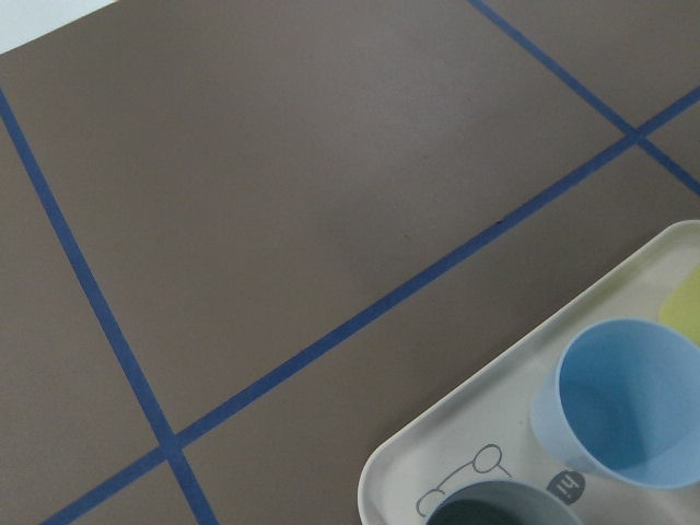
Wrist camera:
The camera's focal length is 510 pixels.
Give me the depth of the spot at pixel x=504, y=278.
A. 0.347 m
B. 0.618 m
A
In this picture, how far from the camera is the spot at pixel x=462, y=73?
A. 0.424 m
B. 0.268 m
A
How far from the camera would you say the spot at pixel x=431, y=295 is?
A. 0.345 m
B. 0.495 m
A
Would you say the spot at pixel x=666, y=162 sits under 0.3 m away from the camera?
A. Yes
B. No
B
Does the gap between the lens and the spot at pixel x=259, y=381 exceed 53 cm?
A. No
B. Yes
A
